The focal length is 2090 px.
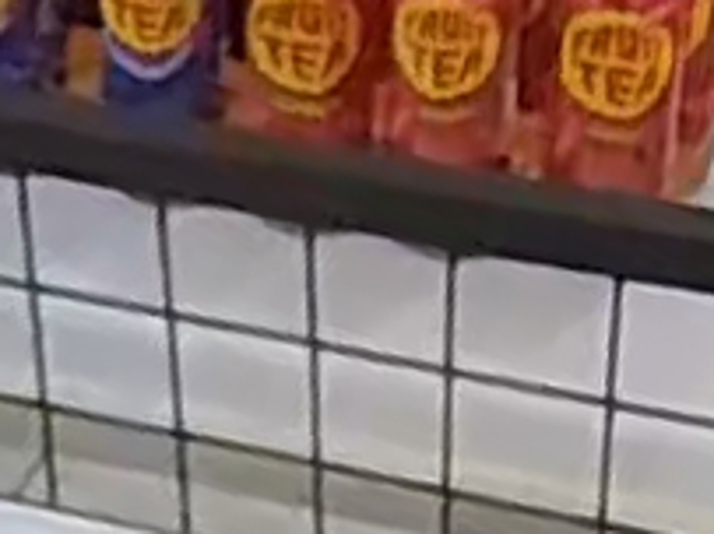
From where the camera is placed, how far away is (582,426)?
685 mm

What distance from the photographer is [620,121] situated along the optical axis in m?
0.810

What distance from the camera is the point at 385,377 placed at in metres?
0.697

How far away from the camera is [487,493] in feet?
2.347

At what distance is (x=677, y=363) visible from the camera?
65.6 cm

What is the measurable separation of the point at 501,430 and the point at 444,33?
18.4cm

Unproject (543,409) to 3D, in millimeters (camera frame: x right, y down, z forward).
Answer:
(62, 47, 691)

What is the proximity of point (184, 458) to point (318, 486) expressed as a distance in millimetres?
52

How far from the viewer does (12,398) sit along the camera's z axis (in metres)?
0.763

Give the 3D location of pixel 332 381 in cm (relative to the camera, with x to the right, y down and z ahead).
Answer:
(-0.8, 3.9, 71.1)

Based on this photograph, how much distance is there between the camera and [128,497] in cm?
76.2

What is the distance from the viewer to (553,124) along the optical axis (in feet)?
2.809

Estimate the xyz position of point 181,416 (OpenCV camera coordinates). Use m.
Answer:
(-0.061, 0.052, 0.741)

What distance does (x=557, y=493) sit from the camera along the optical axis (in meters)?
0.703

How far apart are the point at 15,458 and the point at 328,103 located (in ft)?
0.647
